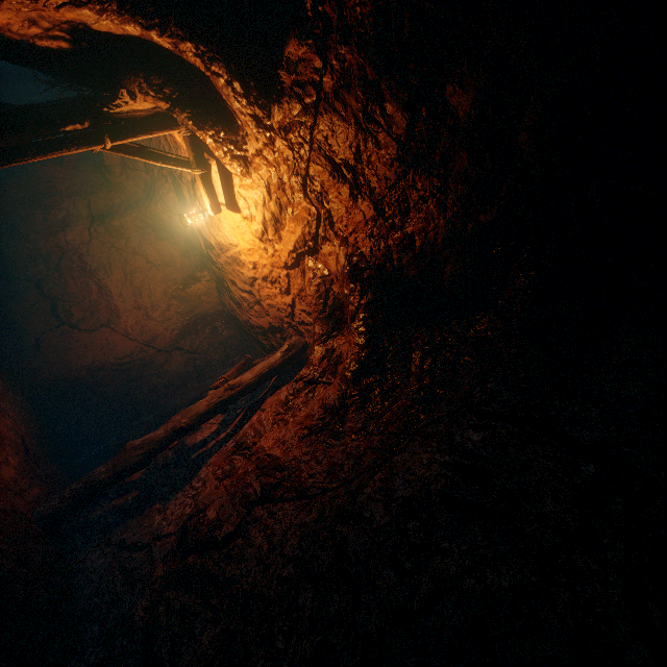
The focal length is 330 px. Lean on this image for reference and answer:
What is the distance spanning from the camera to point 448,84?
254 cm

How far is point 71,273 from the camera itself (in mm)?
7941

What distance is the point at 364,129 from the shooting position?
126 inches

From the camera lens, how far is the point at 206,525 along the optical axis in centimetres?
329

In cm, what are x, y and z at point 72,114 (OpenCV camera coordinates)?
(-303, -255, 388)

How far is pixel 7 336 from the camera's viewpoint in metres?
7.13

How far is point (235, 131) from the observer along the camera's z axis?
182 inches

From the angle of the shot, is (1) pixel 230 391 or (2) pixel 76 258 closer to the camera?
(1) pixel 230 391

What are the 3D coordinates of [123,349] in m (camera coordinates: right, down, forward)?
(-5.04, 0.39, 8.01)

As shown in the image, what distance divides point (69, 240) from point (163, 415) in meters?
4.64

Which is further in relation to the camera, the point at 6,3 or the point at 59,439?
the point at 59,439

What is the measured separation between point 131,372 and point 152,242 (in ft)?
11.0

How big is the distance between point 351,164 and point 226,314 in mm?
6562

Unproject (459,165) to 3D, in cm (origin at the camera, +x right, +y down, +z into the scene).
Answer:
(106, -142, 281)

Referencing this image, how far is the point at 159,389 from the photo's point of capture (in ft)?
28.1

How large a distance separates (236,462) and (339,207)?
333cm

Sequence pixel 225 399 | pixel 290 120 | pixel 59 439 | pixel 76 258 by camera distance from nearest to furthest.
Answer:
pixel 290 120 → pixel 225 399 → pixel 59 439 → pixel 76 258

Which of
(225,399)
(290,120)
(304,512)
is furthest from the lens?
(225,399)

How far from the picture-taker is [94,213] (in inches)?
320

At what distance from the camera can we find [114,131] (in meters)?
4.23

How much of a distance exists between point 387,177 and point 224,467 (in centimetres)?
378

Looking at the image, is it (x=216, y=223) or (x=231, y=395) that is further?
(x=216, y=223)

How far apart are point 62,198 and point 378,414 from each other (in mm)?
8612
